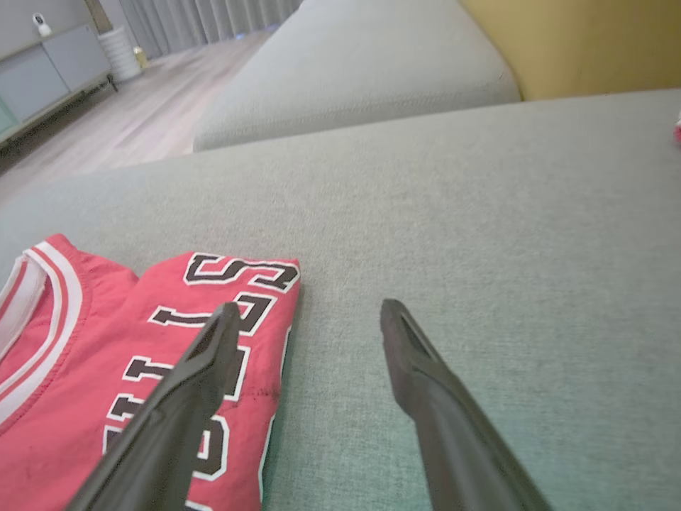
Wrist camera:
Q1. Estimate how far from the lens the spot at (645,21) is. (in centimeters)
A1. around 42.0 cm

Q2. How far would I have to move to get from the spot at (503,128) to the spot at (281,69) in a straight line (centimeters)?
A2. around 50.4 cm

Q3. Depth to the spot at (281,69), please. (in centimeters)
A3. around 68.8 cm

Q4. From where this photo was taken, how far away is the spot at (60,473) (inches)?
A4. around 5.3 in

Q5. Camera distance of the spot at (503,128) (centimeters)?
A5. around 32.9 cm

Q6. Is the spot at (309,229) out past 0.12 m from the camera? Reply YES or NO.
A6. YES

